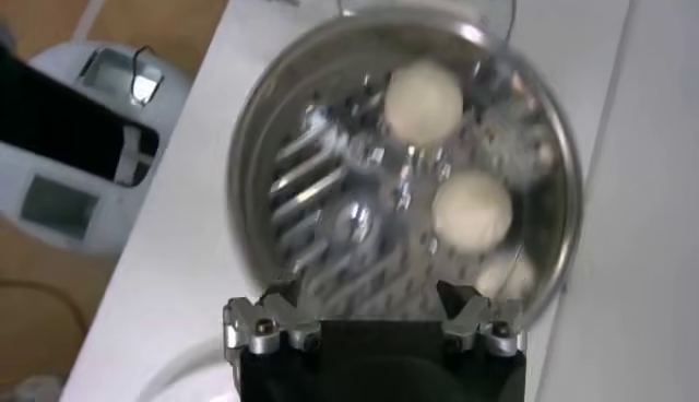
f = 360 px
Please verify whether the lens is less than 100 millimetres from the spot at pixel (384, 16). no
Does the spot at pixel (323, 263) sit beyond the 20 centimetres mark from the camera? yes
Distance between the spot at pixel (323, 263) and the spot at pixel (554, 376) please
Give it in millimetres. 380 millimetres
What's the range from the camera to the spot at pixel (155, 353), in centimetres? 44.7 centimetres
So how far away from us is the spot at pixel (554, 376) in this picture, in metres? 0.484 metres
